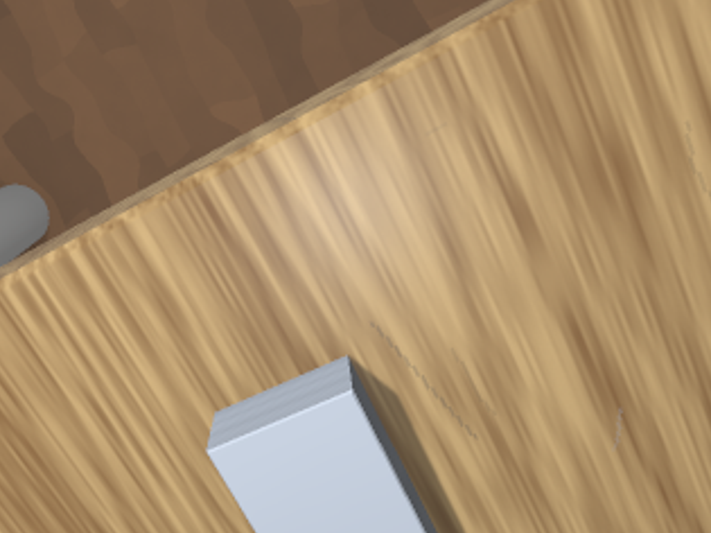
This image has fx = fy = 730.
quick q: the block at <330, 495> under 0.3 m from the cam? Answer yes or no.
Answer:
yes
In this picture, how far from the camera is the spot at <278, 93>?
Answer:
1.022 m
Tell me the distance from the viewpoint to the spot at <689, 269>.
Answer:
0.140 m
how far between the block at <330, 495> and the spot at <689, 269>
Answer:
0.077 m
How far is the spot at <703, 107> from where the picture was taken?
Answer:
0.131 m
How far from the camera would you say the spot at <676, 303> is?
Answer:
0.142 m
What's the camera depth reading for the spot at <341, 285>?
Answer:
0.136 m
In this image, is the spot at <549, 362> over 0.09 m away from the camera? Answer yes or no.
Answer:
yes
